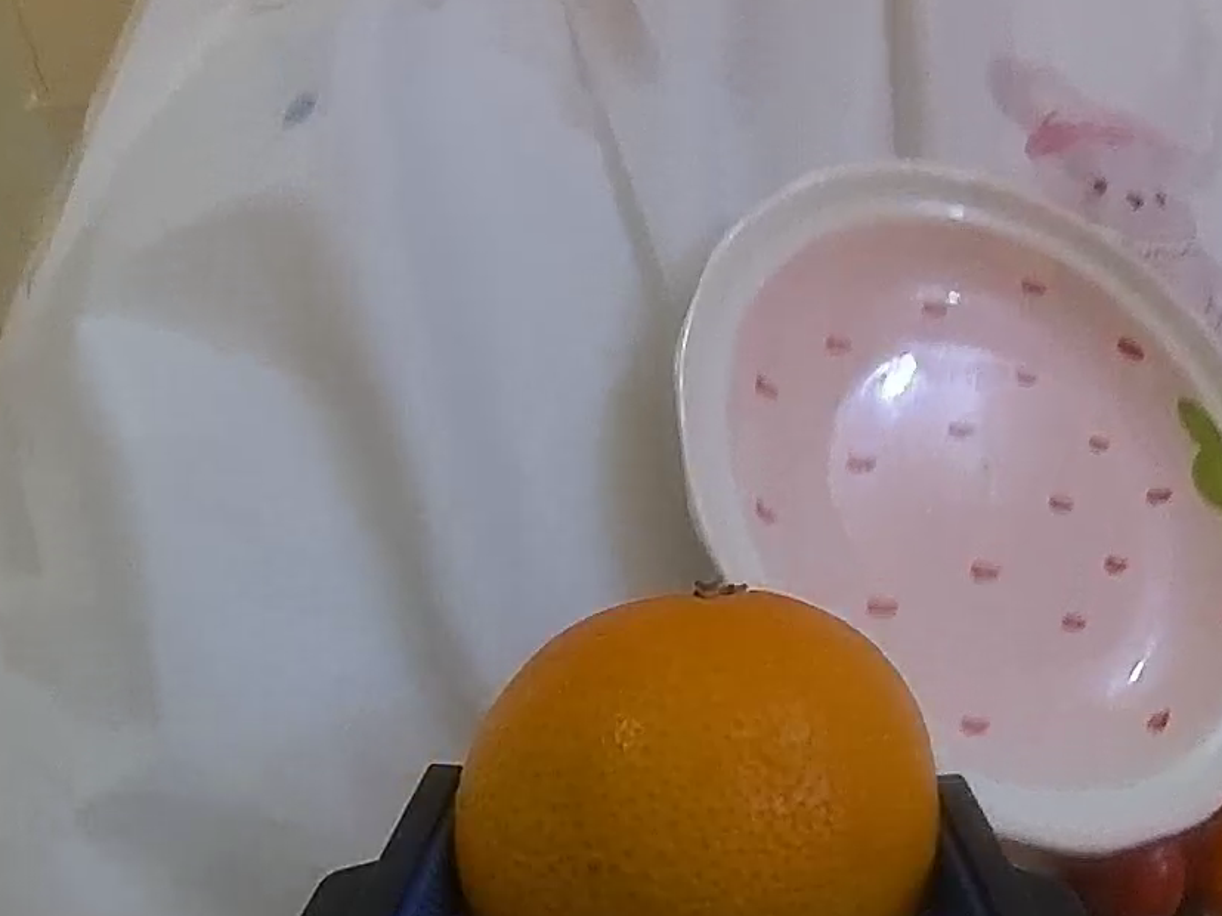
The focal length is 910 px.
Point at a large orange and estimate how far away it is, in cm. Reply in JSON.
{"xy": [699, 808], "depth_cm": 9.0}
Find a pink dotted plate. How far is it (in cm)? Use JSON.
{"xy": [953, 427], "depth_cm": 24.8}
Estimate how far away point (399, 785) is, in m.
0.16
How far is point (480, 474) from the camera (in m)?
0.19
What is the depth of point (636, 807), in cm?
8.9
